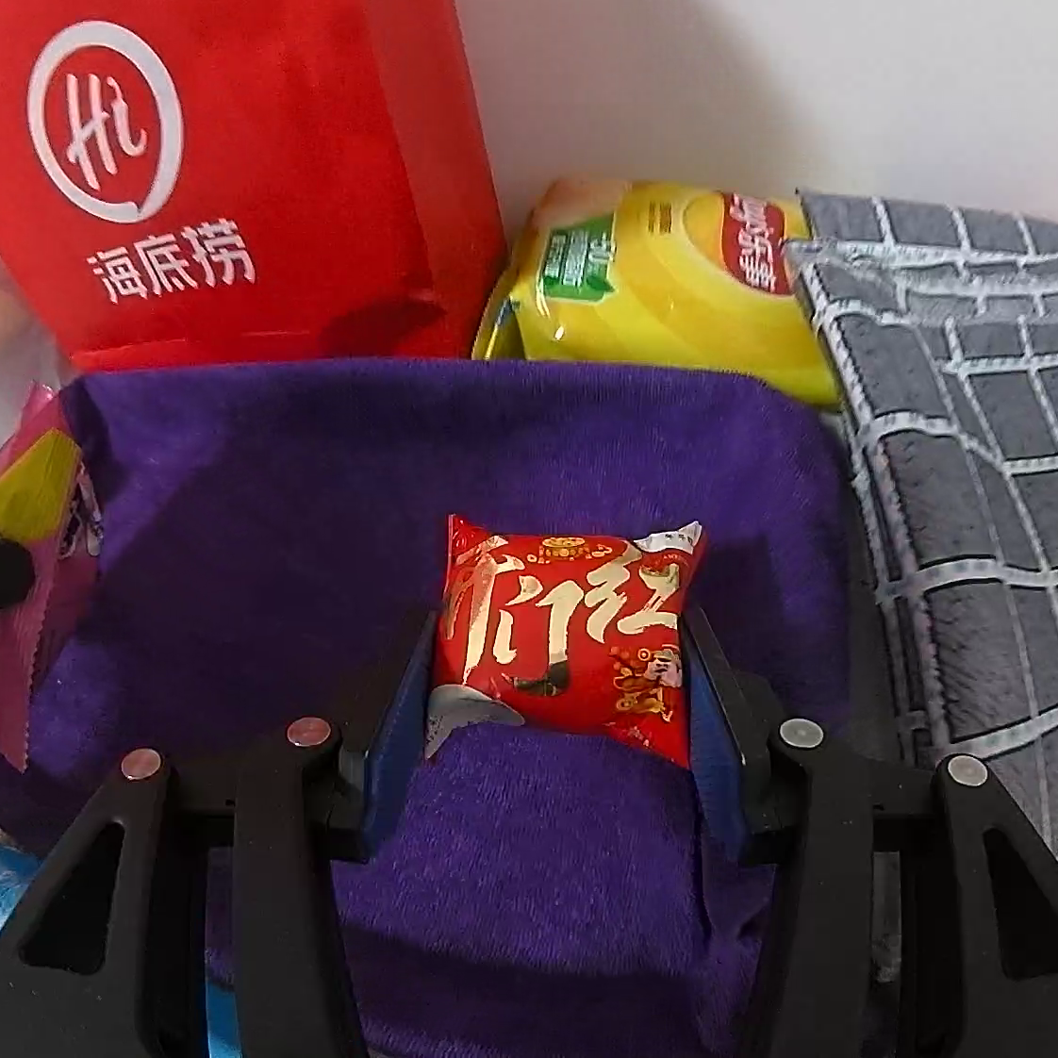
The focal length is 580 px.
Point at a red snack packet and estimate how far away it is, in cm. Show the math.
Location: (555, 630)
Edges: (438, 633), (679, 644)
Apparent size = sqrt((679 - 438)^2 + (644 - 633)^2) = 241 px
Actual size ≈ 4.3 cm
Depth = focal length * actual size / apparent size = 580 * 4.3 / 241 = 10.3 cm
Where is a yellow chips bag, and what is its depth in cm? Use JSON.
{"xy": [624, 272], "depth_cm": 20.6}
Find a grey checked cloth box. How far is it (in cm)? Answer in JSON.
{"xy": [1027, 371], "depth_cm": 17.1}
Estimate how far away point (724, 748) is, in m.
0.075
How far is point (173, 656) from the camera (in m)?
0.173
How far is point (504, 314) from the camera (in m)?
0.207
